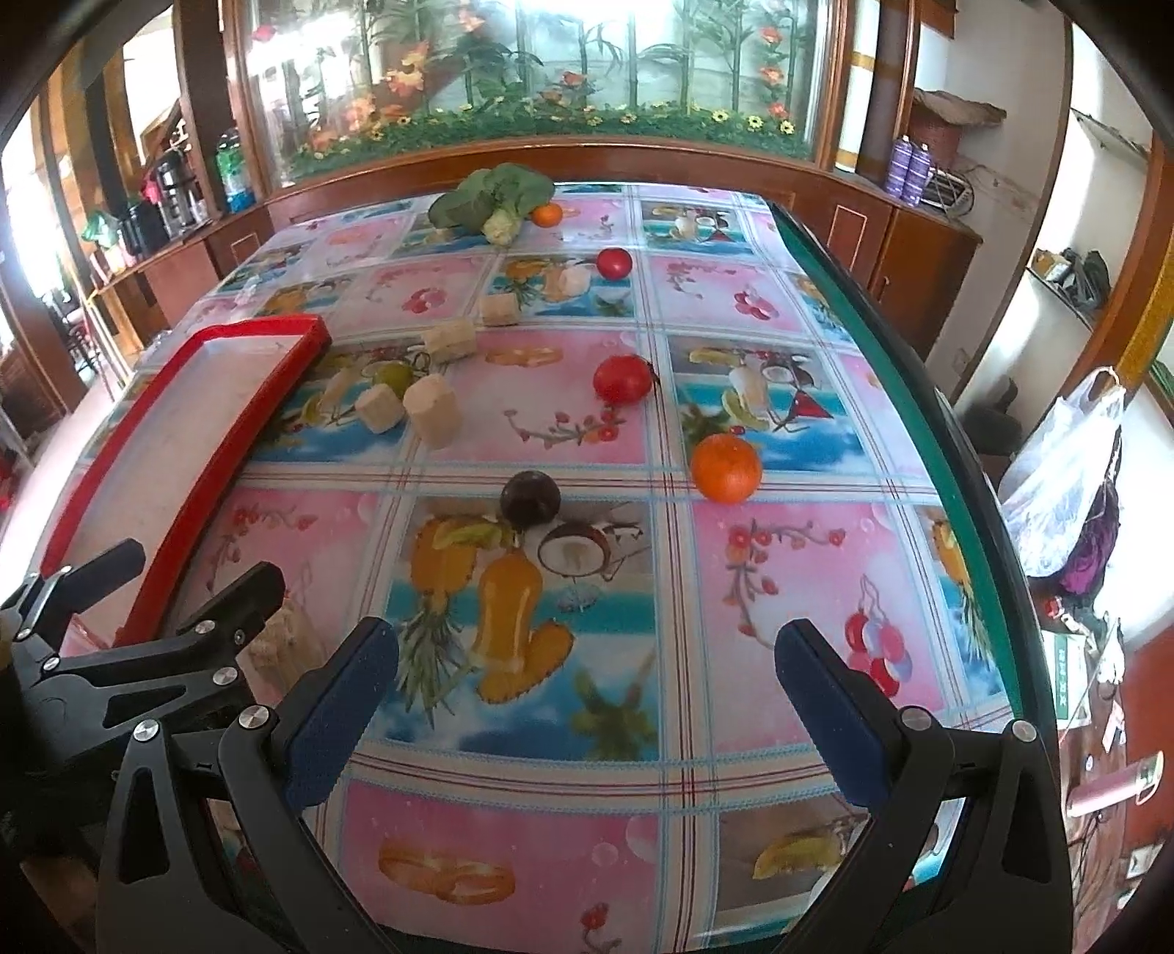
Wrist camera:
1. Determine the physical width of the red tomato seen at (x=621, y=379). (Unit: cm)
Just about 3.6 centimeters.
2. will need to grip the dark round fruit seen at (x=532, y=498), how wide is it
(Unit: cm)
My estimate is 2.9 centimeters.
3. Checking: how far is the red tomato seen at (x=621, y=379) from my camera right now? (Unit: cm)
About 25.2 centimeters.
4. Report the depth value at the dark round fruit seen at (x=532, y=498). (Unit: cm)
That's 20.4 centimeters.
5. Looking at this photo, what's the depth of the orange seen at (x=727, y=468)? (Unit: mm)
About 204 millimeters.
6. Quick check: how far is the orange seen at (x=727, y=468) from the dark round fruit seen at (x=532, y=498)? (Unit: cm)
Looks like 9.2 centimeters.
